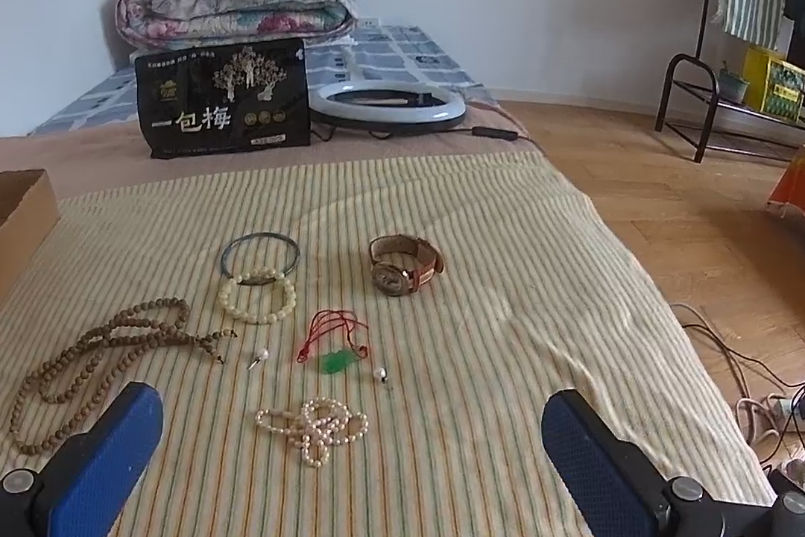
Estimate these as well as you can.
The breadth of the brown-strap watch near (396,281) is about 6.1 centimeters.
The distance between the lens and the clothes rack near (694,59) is 130.6 centimeters.
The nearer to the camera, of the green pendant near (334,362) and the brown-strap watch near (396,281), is the green pendant.
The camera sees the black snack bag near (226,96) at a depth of 57.1 centimeters.
